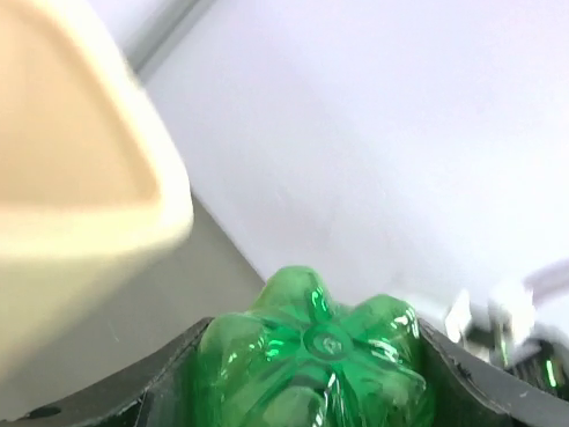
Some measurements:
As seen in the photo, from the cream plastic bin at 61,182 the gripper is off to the right.
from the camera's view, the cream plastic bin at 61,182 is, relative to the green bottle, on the left.
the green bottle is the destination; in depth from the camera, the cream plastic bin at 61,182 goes closer
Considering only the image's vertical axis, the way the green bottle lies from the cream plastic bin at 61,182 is down.
